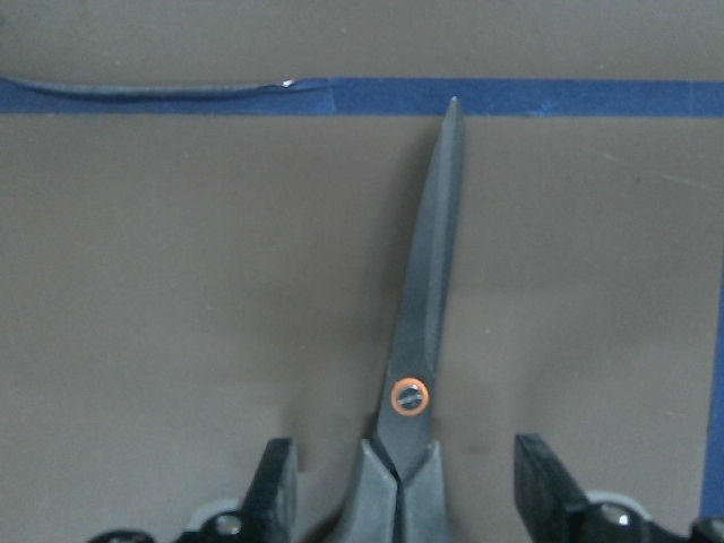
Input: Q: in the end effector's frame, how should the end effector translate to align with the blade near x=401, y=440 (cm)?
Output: left by 0.1 and up by 1.2
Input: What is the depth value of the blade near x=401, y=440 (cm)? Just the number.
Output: 14.7
